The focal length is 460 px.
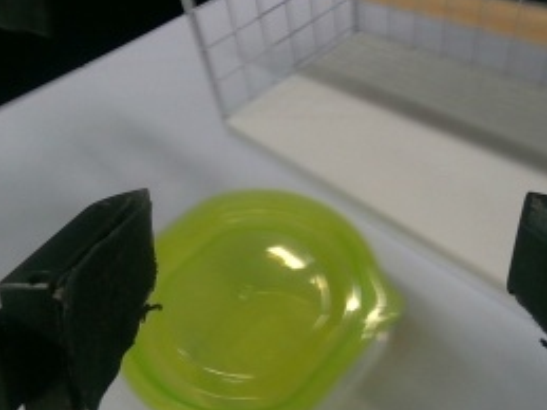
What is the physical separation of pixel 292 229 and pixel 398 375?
0.08 meters

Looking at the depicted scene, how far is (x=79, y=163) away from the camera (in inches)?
14.14

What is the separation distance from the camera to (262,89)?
38.5 cm

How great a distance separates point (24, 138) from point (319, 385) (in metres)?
0.36

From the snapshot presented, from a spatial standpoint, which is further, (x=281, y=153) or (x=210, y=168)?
(x=210, y=168)

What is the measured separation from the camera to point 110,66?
0.46 meters

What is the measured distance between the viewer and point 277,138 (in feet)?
1.03

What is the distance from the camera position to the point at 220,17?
0.49 m

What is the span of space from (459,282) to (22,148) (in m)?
0.35

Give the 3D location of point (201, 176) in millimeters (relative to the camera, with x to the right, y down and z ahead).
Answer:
(-50, -20, 325)

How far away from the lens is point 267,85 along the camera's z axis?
38.9 cm

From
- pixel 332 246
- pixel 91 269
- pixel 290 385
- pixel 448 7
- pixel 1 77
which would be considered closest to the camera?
pixel 91 269

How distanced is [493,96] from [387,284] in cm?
16.0

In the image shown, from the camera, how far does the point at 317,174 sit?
0.28 m

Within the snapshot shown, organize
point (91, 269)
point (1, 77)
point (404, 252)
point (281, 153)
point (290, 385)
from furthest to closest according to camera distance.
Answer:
point (1, 77) > point (281, 153) > point (404, 252) > point (290, 385) > point (91, 269)

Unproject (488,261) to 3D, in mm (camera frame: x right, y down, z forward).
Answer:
(106, 28, 223)

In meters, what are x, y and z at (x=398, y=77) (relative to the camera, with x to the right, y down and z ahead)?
(0.094, -0.096, 0.340)

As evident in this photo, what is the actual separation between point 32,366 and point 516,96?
12.71 inches

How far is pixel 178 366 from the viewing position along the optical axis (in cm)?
16.9

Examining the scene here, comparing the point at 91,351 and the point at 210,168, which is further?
the point at 210,168

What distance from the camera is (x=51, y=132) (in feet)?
1.30

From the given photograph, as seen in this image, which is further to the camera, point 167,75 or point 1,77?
point 1,77

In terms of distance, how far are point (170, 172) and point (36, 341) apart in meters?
0.28
